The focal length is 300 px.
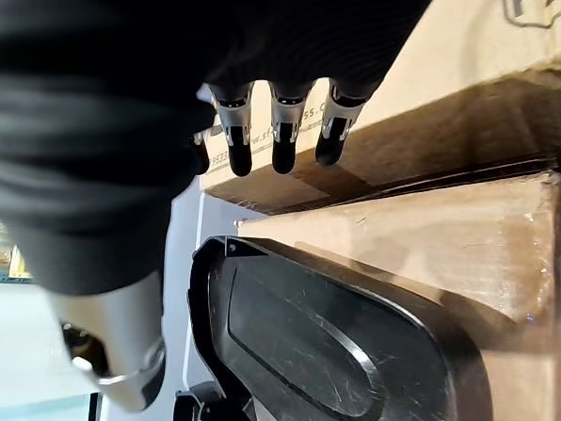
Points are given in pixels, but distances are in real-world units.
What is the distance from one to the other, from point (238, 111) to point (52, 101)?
0.319 ft

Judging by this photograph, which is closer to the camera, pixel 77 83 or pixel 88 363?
pixel 77 83

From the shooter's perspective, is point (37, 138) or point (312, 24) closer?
point (37, 138)

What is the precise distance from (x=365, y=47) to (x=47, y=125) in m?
0.068

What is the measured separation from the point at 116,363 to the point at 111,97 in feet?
0.196

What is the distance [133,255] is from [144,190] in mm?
14

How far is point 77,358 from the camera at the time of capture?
6.5 centimetres

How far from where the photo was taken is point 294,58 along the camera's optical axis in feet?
0.244

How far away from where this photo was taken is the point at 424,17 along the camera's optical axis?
6.57 inches

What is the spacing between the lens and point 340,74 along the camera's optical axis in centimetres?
8.2

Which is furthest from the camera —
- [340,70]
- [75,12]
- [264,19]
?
[340,70]

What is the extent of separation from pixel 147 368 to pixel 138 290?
0.083 ft

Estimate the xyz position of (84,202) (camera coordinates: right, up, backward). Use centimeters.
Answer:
(-3.3, 0.1, -4.9)

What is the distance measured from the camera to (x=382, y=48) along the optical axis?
0.248 feet

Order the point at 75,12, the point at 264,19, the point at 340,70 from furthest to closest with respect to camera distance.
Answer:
the point at 340,70, the point at 264,19, the point at 75,12

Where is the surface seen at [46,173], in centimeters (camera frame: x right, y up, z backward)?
(-3.8, 0.6, -4.6)

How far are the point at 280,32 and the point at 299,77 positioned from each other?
0.017 meters

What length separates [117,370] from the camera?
0.226 ft

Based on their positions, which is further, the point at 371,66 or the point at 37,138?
the point at 371,66

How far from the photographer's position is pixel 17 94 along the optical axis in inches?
1.61

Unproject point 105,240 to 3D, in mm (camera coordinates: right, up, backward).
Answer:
(-32, -6, -53)

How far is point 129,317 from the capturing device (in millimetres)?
64

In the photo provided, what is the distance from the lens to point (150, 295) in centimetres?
6.6
